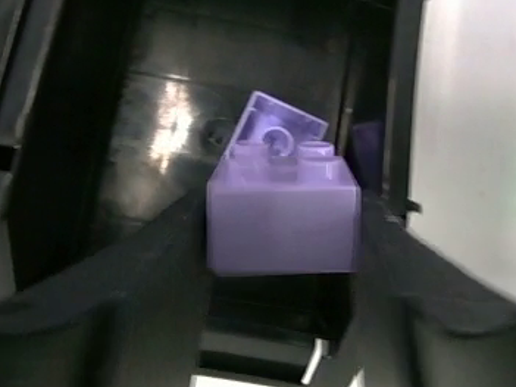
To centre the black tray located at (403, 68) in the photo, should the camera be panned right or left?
right

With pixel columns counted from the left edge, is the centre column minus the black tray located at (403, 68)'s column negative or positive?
negative

